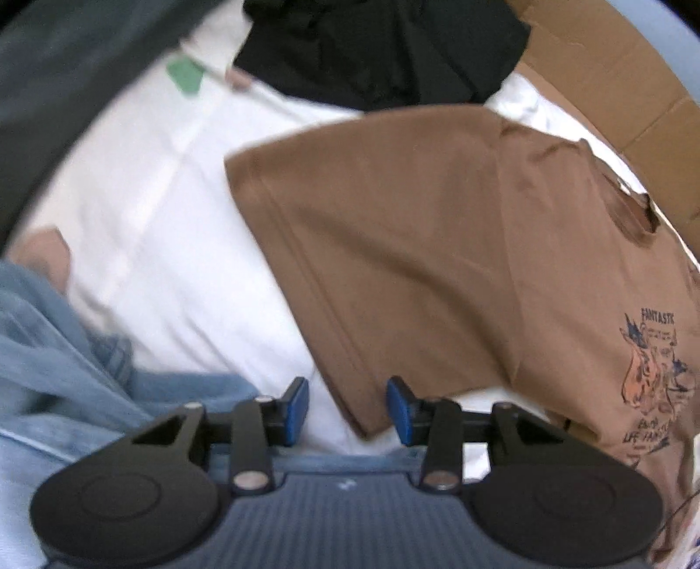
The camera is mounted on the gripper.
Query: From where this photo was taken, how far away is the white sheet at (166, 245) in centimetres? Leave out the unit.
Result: 16.3
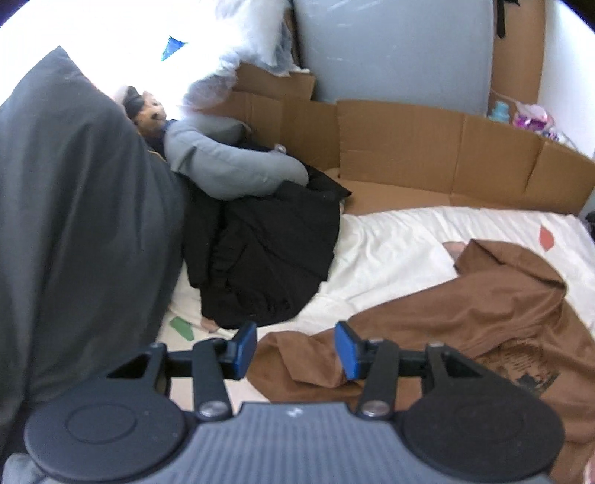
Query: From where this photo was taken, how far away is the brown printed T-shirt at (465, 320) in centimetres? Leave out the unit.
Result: 37.1
